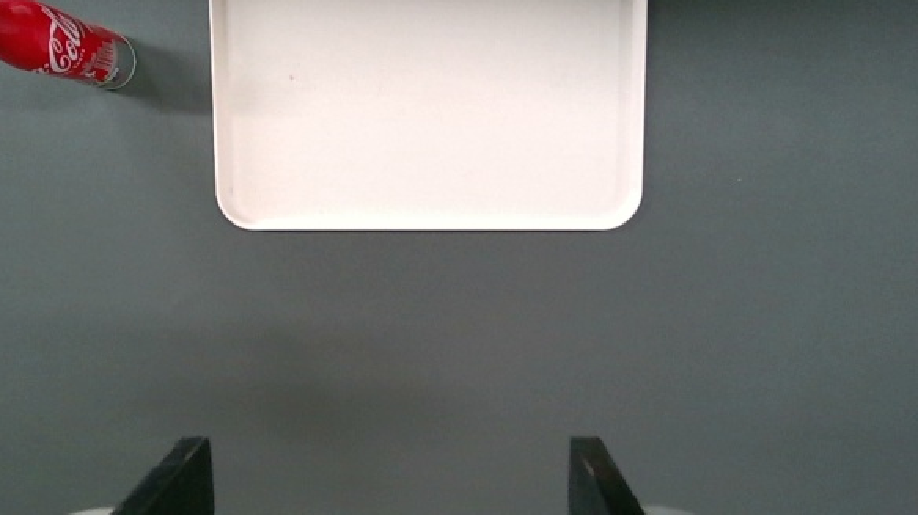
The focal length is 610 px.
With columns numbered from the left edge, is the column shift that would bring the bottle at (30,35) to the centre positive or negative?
positive

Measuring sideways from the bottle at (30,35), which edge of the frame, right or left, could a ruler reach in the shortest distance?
left

